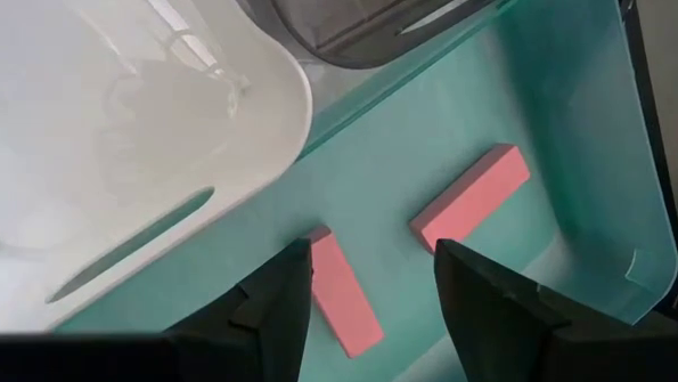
Q1. I need to know which is nearer the camera, the surface at <288, 153> or the surface at <460, 187>.
A1. surface at <288, 153>

Q2. How far from the camera would you say the surface at <383, 355> is in millimetres? Leave out the unit.
A2. 231

Q3. Which one's further back, the surface at <47, 124> or the surface at <580, 164>?
A3. surface at <580, 164>

Q4. Of the two, the surface at <652, 22> and the surface at <476, 263>, which is closest to the camera?
A4. surface at <476, 263>

Q5. So how far is the surface at <476, 263> from the surface at <652, 22> in millimetres? Leave out the unit.
A5. 341

